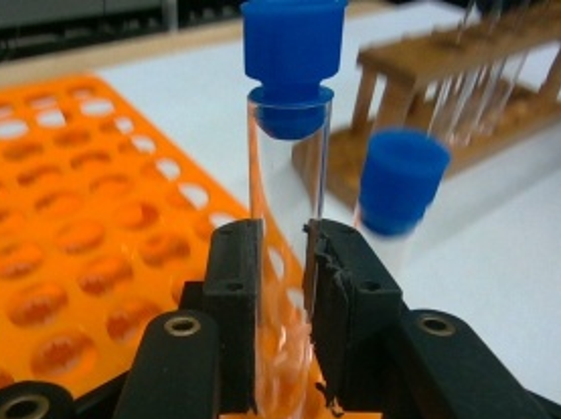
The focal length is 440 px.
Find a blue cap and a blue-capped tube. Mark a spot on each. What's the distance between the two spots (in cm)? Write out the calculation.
Blue cap: pixel (406, 164), depth ≈ 8.3 cm
Blue-capped tube: pixel (292, 27), depth ≈ 5.7 cm
Difference in the image plane ≈ 2.8 cm
Depth difference = 8.3 - 5.7 = 2.6 cm
Straight-line distance = √(difference in the image plane² + depth difference²) = √(2.8² + 2.6²) = 3.8 cm
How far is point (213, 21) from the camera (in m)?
2.320
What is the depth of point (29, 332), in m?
0.129
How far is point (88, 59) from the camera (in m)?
0.436
